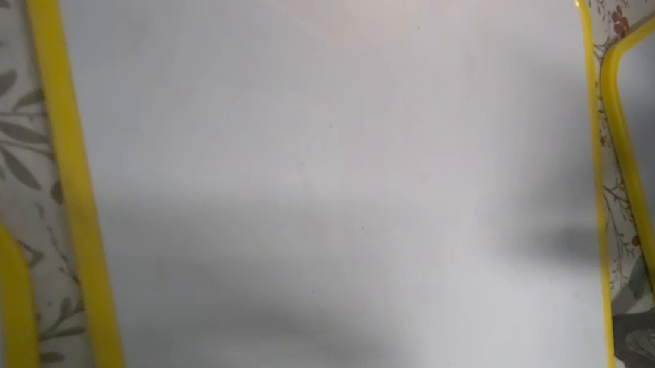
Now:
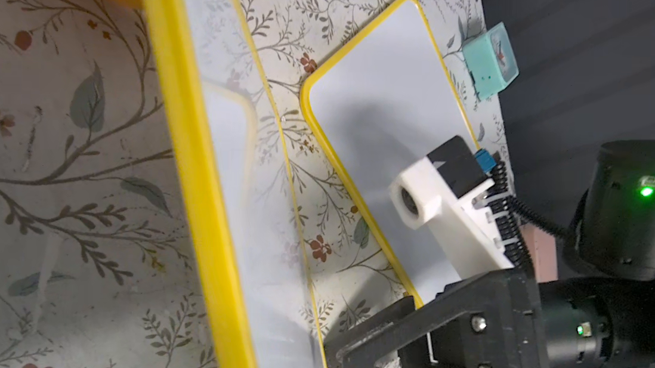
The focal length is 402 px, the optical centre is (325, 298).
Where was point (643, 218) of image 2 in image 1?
moved
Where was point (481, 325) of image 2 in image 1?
moved
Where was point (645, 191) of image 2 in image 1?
moved
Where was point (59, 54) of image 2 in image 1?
out of view
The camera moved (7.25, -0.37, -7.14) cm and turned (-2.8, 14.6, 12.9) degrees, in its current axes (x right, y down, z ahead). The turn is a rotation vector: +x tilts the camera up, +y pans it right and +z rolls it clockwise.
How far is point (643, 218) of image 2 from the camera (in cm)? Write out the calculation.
Match in image 1: it moved, so can't triangulate
Depth by eye ≈ 19.6 cm
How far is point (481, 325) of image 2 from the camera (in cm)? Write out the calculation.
Match in image 1: it moved, so can't triangulate
Depth by eye ≈ 17.1 cm
